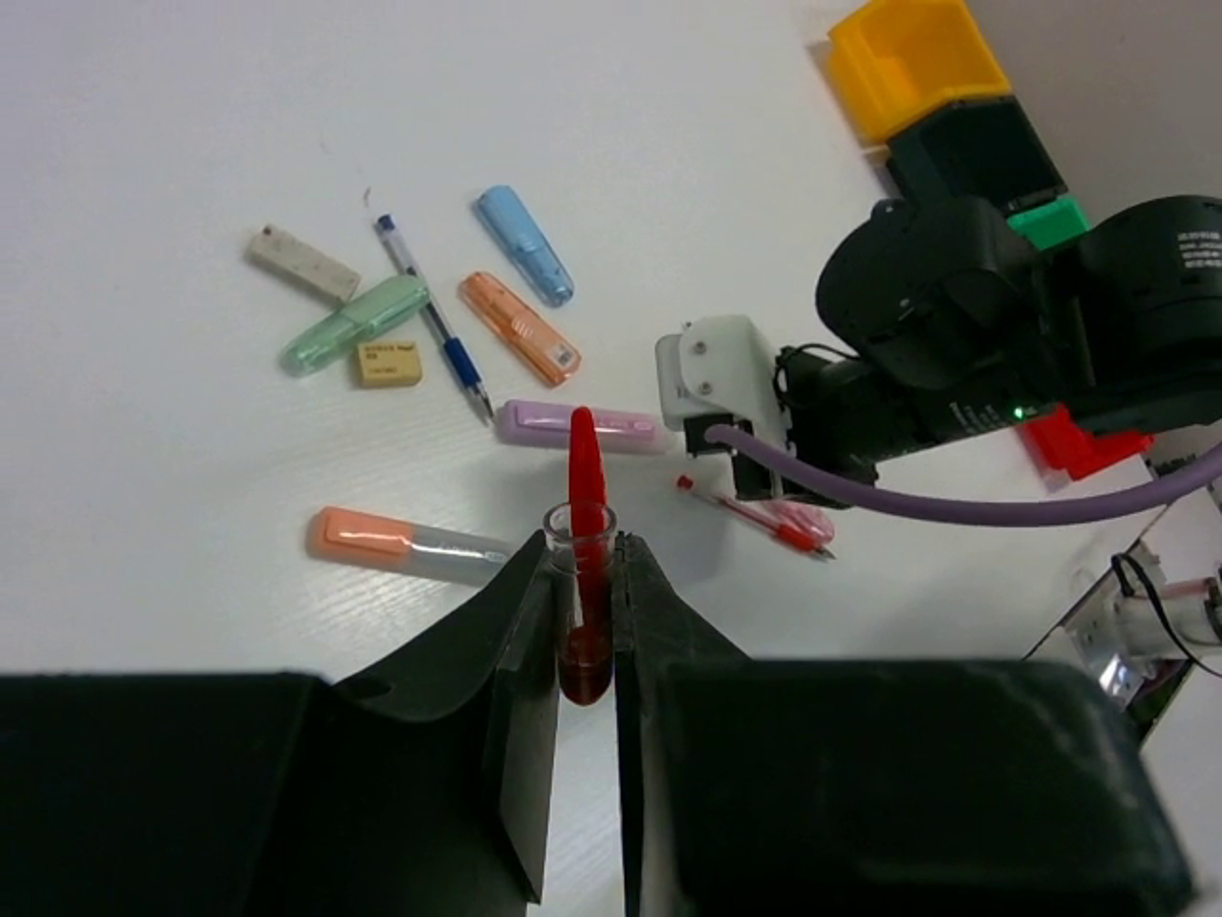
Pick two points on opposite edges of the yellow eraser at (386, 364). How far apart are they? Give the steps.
Actual size ≈ 3.1 cm
Edge pixels: (359, 364), (419, 364)
Apparent size = 419 - 359 = 60 px
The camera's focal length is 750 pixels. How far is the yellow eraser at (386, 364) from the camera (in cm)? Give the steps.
Depth = focal length * actual size / apparent size = 750 * 3.1 / 60 = 38.8 cm
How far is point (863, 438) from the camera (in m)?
0.36
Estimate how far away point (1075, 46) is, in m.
0.85
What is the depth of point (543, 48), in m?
0.56
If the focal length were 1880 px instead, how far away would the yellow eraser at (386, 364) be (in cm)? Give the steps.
Depth = focal length * actual size / apparent size = 1880 * 3.1 / 60 = 97.1 cm
